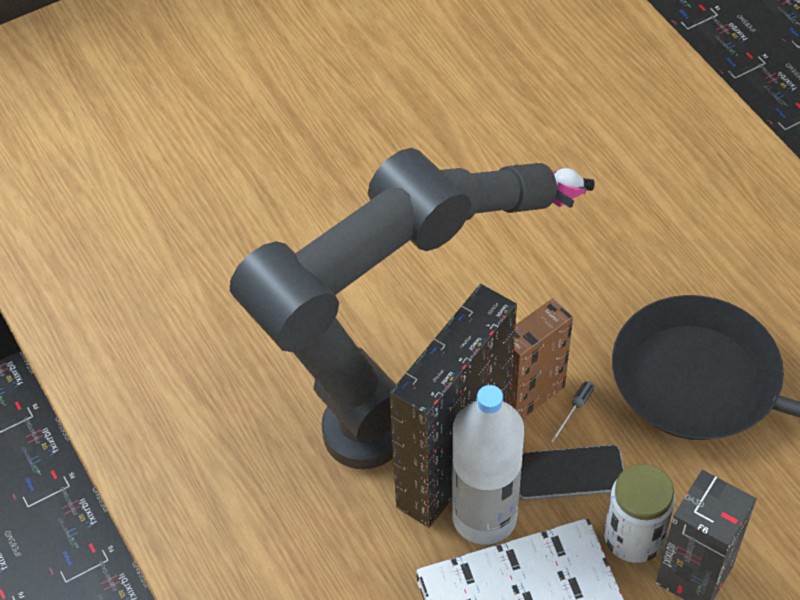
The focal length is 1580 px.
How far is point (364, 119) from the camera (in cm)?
255.5
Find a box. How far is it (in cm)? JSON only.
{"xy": [540, 356], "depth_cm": 212.4}
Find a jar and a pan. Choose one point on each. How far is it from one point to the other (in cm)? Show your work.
Jar: at (639, 513), depth ≈ 199.0 cm
Pan: at (699, 368), depth ≈ 226.5 cm
Offset across the image ≈ 21.3 cm
Depth offset = 226.5 - 199.0 = 27.5 cm
Total distance = √(offset across the image² + depth offset²) = √(21.3² + 27.5²) = 34.8 cm
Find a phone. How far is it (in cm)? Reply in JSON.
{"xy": [569, 472], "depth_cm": 216.9}
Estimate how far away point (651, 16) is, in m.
2.671
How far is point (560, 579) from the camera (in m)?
2.049
